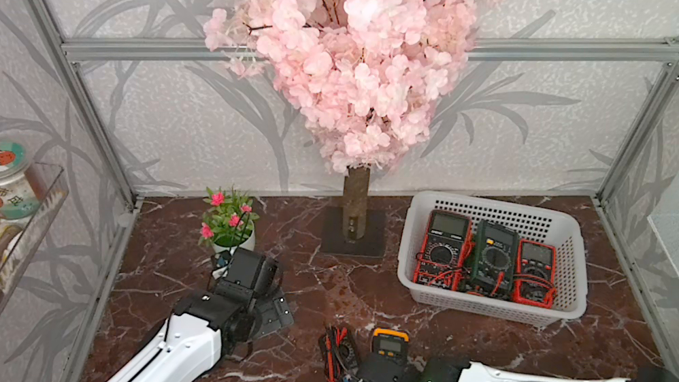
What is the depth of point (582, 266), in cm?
97.4
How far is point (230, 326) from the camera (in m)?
0.601
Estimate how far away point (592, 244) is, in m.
1.146
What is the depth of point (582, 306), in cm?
91.5
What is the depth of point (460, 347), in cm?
97.3
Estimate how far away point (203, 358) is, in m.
0.563
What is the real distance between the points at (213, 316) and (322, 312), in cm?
44.8
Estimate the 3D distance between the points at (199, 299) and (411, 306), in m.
0.527
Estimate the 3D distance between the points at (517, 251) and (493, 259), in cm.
6.9
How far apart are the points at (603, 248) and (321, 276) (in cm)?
64.8
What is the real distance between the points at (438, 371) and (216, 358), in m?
0.264
